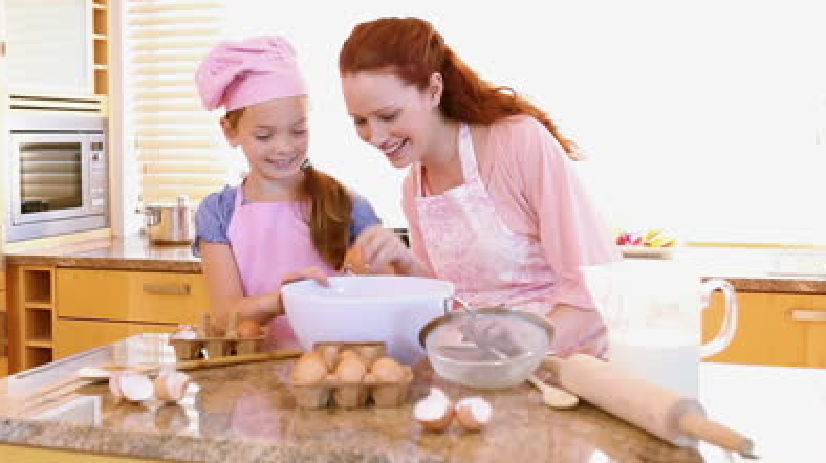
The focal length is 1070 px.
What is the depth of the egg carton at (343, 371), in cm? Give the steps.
Opposite edges: (288, 377), (413, 377)
Physical size ≈ 14.4 cm
Size in the image = 413 − 288 = 125 px
Distance from the camera = focal length × physical size / size in the image = 1070 × 14.4 / 125 = 123.3 cm
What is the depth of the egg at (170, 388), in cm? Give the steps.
Opposite edges: (153, 381), (190, 381)
Physical size ≈ 4.3 cm
Size in the image = 190 − 153 = 37 px
Distance from the camera = focal length × physical size / size in the image = 1070 × 4.3 / 37 = 124.4 cm
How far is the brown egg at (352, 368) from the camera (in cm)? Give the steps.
Opposite edges: (334, 370), (367, 370)
Physical size ≈ 3.8 cm
Size in the image = 367 − 334 = 33 px
Distance from the camera = focal length × physical size / size in the image = 1070 × 3.8 / 33 = 123.2 cm
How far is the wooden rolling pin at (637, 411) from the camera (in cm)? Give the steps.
Opposite edges: (544, 362), (755, 453)
Physical size ≈ 24.3 cm
Size in the image = √((755 − 544)² + (453 − 362)²) = 230 px
Distance from the camera = focal length × physical size / size in the image = 1070 × 24.3 / 230 = 113.0 cm
